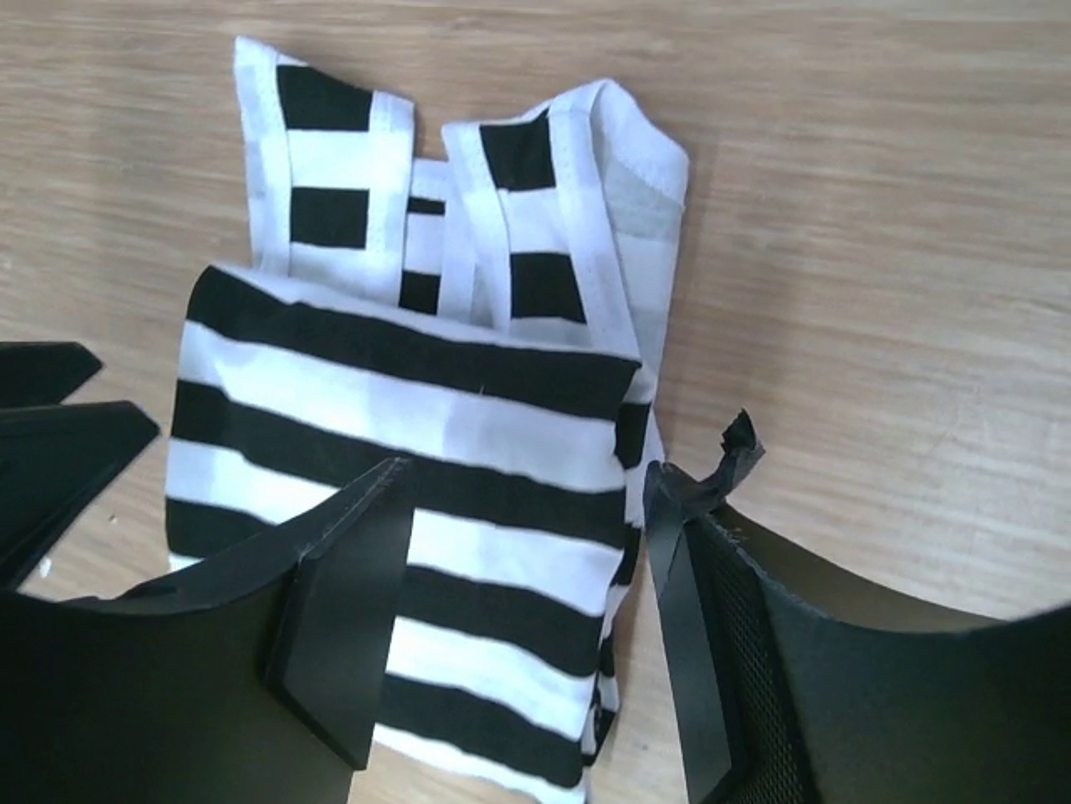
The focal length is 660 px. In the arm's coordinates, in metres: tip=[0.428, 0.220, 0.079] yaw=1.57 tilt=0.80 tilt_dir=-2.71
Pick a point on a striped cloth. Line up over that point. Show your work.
Striped cloth: pixel (499, 263)
Spot straight below the gripper: (553, 463)
Error right in the image: about -0.031 m
Error up in the image: about 0.051 m
Image right, in the arm's axes = (cos(yaw), sin(yaw)) = (cos(1.57), sin(1.57)) = (0.001, 1.000)
Image up, in the arm's axes = (-sin(yaw), cos(yaw)) = (-1.000, 0.001)
Move = error right * image right + error up * image up = -0.031 * (0.001, 1.000) + 0.051 * (-1.000, 0.001) = (-0.051, -0.031) m
Goal = tip + move = (0.428, 0.220) + (-0.051, -0.031) = (0.377, 0.189) m
Length of the move = sqrt((-0.051)^2 + (-0.031)^2) = 0.060 m
Lined up before moving (within 0.02 m)? 0.060 >= 0.02, so no
